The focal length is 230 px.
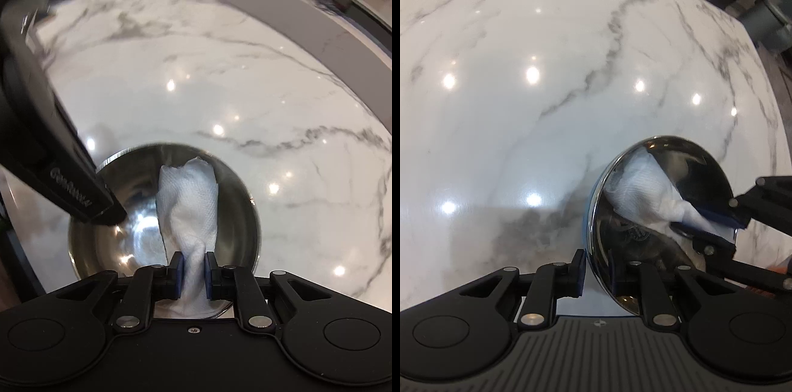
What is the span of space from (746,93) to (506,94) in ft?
1.256

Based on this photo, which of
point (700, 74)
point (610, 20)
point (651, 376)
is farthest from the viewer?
point (700, 74)

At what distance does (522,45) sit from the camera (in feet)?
0.616

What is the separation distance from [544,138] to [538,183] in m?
0.040

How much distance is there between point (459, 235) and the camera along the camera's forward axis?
6.35 inches

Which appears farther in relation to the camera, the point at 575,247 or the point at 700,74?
the point at 700,74

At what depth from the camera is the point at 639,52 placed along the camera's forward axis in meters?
0.233

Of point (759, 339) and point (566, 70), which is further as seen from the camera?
point (566, 70)

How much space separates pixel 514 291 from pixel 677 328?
64mm

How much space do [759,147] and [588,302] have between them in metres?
0.355

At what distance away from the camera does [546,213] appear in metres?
0.187

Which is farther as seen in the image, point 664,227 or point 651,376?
point 664,227

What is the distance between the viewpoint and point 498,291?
0.237ft

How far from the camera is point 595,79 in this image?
0.691 feet

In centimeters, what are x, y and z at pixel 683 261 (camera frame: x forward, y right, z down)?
(16.8, 7.2, 5.4)

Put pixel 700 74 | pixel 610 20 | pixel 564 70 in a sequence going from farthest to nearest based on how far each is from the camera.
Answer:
pixel 700 74, pixel 610 20, pixel 564 70

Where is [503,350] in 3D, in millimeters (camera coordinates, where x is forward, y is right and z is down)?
(45, -24, 40)

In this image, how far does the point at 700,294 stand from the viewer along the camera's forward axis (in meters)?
0.068

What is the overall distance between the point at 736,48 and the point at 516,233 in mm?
509

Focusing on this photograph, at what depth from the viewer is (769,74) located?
1171 mm

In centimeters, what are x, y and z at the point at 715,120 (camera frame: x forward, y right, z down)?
(26.6, 16.4, -10.5)

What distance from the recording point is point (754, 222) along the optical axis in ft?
0.931

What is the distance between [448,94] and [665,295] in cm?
22.8
